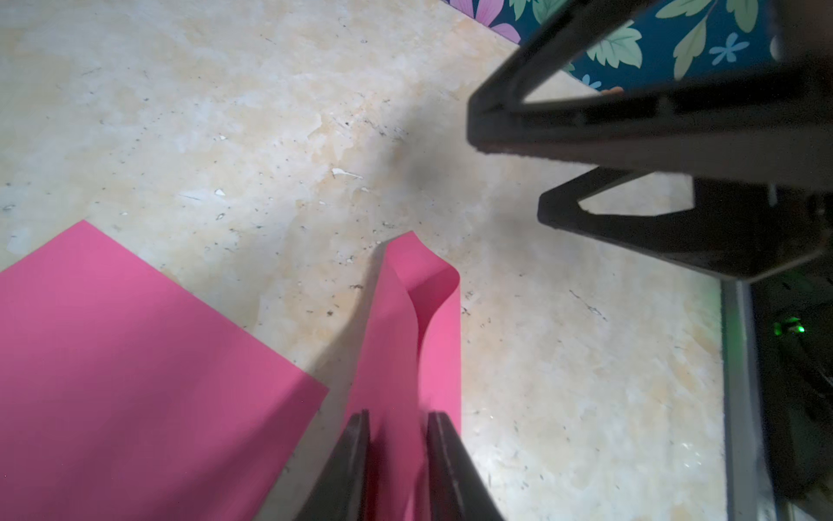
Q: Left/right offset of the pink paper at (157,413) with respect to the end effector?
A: I'd say 3.8 in left.
